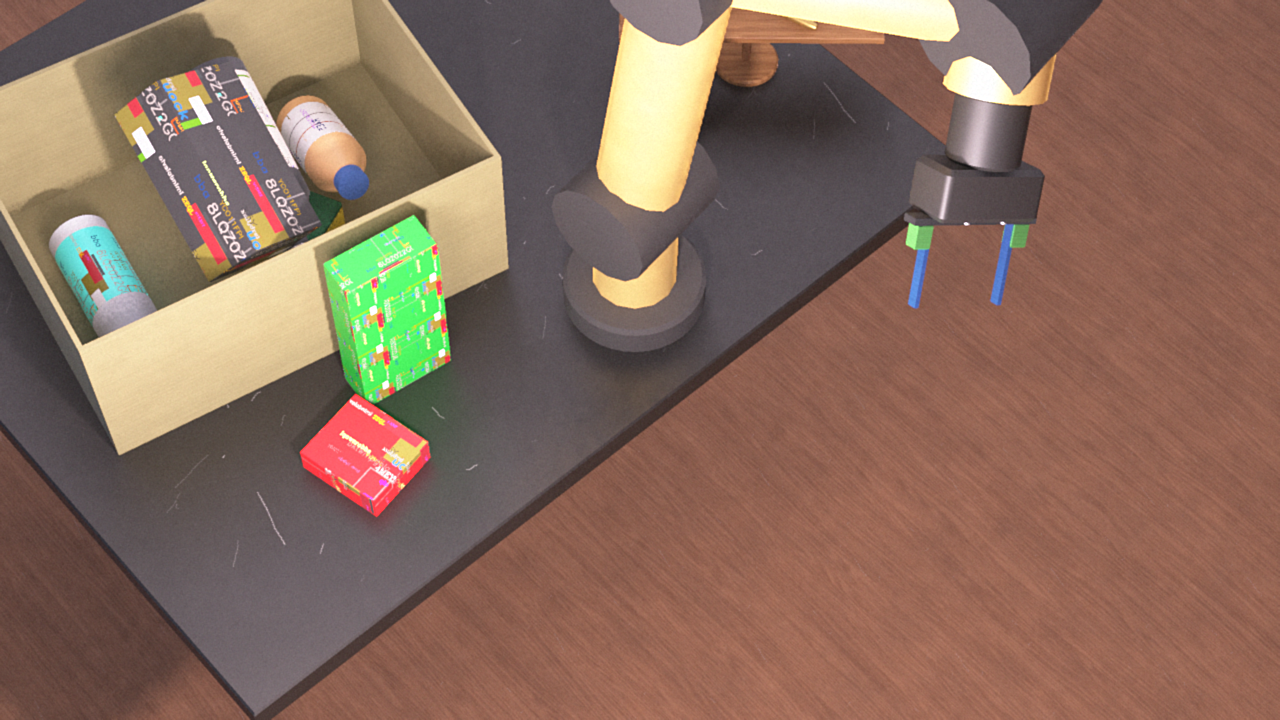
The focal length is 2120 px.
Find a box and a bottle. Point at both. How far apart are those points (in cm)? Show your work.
Box: pixel (217, 169), depth: about 182.3 cm
Bottle: pixel (323, 147), depth: about 197.7 cm
Offset across the image: about 7.6 cm
Depth offset = 197.7 - 182.3 = 15.4 cm
Straight-line distance = sqrt(offset across the image^2 + depth offset^2) = sqrt(7.6^2 + 15.4^2) = 17.2 cm
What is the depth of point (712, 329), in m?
1.981
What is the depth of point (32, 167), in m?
2.002
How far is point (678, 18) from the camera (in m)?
1.541
